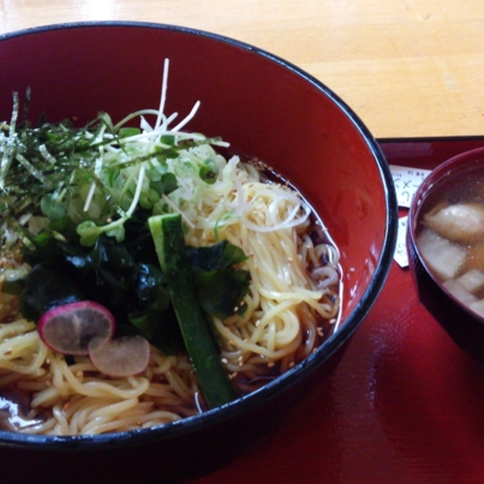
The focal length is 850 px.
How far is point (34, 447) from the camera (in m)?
0.239
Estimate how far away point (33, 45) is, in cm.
36.0
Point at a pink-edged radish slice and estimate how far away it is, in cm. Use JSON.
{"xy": [76, 327], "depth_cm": 30.5}
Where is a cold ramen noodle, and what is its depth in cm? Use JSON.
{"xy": [105, 278], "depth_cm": 31.0}
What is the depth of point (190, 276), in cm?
32.0
